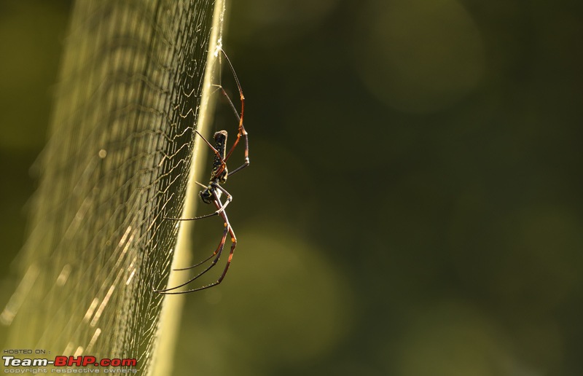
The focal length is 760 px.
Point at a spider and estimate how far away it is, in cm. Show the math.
Pixel: (218, 192)
Endpoints: (198, 290), (227, 56)
Span in the image = √((227 − 198)² + (290 − 56)²) = 236 px
Real span ≈ 14.0 cm
Distance from the camera = focal length × real span / span in the image = 760 × 14.0 / 236 = 45.1 cm
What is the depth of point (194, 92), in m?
0.37
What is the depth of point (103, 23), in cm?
24.1
